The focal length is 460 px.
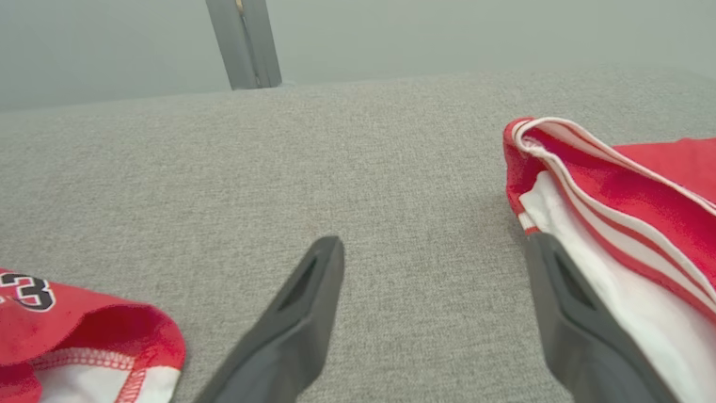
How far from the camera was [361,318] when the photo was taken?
7.27 inches

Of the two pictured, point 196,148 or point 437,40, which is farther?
point 437,40

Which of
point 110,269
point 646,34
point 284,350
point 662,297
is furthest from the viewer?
point 646,34

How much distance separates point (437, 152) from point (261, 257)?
124 millimetres

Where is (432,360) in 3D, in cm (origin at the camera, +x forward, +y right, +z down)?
(16.7, 2.7, 5.8)

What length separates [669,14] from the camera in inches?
26.87

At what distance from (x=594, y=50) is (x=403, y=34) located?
31.4cm

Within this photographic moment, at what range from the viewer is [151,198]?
10.26 inches

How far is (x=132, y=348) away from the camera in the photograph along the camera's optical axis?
174 mm

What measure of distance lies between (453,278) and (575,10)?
0.644 meters

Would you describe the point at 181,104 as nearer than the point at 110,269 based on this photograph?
No

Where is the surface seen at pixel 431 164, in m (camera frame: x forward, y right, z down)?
(0.268, 0.043, -0.021)

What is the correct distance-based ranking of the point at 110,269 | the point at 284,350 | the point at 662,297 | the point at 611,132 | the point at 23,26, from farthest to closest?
the point at 23,26 → the point at 611,132 → the point at 110,269 → the point at 662,297 → the point at 284,350

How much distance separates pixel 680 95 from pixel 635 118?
7.2 centimetres

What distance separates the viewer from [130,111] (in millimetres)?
373

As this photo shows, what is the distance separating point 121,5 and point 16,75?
0.183 metres

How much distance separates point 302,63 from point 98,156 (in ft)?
1.446

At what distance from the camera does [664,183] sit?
0.566ft

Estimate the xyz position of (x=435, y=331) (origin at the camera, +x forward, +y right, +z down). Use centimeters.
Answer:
(17.6, 3.0, 5.1)

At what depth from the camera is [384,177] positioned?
260 mm

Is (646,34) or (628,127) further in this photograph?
(646,34)

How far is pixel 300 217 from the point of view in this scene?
0.773 feet

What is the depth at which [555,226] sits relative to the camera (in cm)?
17.7
